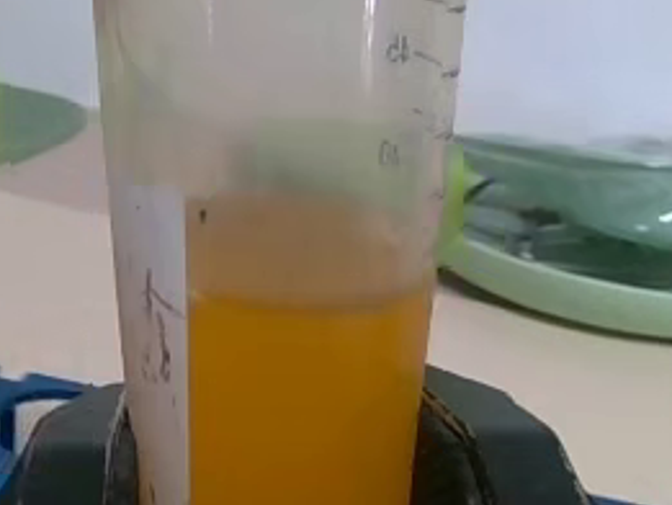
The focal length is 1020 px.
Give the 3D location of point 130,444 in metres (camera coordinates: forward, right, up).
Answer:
(0.082, -0.017, -0.016)

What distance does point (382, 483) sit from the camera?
3.17 inches

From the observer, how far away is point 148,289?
0.076 meters

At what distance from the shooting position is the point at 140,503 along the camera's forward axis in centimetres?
8.1

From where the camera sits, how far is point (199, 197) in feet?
0.237

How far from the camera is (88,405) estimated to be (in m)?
0.085

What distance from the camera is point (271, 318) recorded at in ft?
0.240

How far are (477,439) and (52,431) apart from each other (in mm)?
34

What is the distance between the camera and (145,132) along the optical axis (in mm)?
73

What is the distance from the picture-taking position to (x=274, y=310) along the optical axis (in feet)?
0.240

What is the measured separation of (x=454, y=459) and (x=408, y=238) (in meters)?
0.018

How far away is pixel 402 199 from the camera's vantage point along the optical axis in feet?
0.247

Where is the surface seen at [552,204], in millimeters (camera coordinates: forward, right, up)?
(444, 88, 19)

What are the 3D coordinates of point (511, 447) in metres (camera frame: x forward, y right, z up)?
(0.080, 0.013, -0.015)

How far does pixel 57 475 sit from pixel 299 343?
0.068 ft
